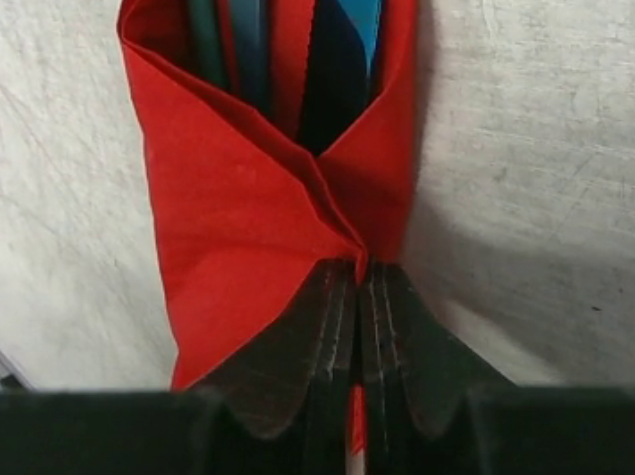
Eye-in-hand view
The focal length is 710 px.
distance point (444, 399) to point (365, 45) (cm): 8
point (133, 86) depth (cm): 16
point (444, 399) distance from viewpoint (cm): 8
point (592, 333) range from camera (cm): 13
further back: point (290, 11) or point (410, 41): point (290, 11)
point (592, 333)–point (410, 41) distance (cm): 6
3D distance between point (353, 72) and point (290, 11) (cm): 2
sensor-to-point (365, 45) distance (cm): 13
